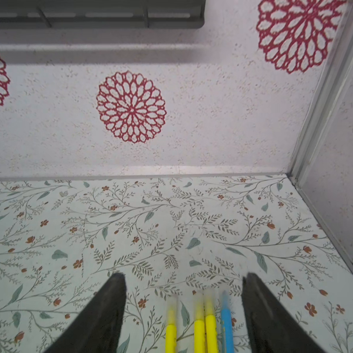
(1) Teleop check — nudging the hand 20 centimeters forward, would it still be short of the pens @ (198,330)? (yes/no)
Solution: no
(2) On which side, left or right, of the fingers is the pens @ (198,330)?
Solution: right
